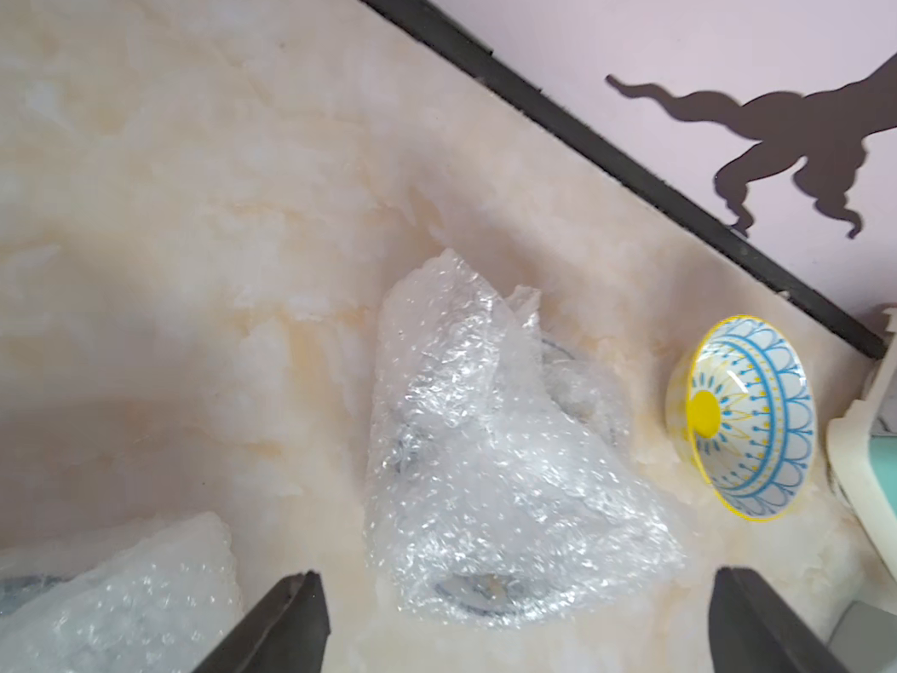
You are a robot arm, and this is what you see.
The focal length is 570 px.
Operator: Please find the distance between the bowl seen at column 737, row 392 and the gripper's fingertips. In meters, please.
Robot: 0.361 meters
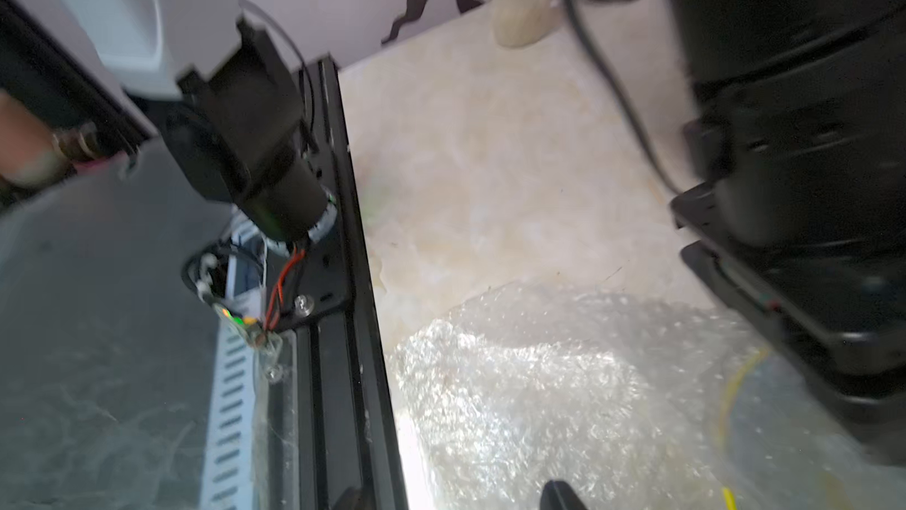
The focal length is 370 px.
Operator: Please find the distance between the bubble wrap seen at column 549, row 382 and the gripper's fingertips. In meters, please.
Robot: 0.145 meters
